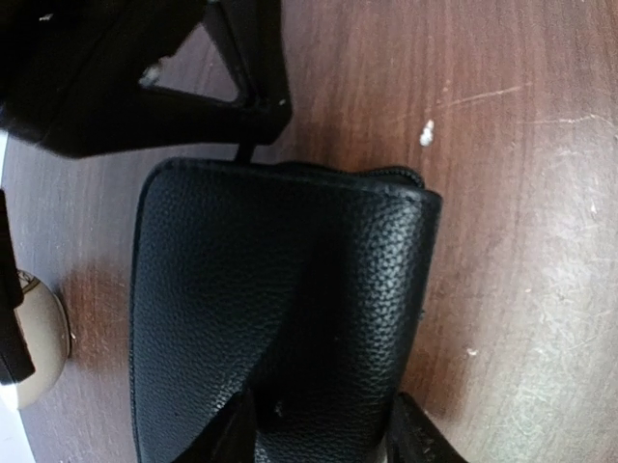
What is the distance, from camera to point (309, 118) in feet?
0.392

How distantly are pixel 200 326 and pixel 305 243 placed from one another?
43 millimetres

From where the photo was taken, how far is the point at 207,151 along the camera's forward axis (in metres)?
0.138

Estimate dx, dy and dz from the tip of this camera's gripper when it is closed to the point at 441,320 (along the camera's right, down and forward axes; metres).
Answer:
(0.041, -0.026, 0.009)

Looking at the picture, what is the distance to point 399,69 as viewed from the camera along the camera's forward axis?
106mm

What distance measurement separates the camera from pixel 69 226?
0.196 meters

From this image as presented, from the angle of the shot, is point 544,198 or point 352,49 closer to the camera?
point 544,198

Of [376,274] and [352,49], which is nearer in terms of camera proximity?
[376,274]

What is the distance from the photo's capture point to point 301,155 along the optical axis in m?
0.121

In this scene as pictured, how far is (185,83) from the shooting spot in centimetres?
14.6

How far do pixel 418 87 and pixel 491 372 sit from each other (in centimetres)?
10.4

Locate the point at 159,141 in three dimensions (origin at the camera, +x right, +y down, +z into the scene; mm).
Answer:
(-35, -23, 65)

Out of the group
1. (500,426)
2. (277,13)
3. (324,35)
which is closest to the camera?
(277,13)

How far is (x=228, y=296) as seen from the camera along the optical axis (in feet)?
0.297

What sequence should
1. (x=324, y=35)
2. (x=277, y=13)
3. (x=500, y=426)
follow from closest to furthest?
1. (x=277, y=13)
2. (x=500, y=426)
3. (x=324, y=35)

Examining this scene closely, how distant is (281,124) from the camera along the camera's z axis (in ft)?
0.347

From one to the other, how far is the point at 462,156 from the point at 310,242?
0.195ft

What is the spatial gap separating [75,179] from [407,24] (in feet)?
0.764

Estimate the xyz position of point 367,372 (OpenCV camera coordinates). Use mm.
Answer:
(13, 34, 80)

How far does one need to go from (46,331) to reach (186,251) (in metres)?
0.182

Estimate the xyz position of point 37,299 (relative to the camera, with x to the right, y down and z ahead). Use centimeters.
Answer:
(-20.3, 4.2, 17.3)

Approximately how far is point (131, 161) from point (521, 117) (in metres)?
0.190

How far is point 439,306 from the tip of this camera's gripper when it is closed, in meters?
0.052

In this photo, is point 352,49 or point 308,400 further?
point 352,49

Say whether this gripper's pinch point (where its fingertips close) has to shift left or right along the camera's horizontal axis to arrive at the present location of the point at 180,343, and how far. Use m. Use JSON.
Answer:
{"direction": "left", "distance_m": 0.046}

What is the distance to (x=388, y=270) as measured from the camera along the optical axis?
0.078 m

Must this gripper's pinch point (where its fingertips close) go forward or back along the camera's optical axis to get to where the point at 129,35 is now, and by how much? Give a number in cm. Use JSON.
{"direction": "back", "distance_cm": 5.4}
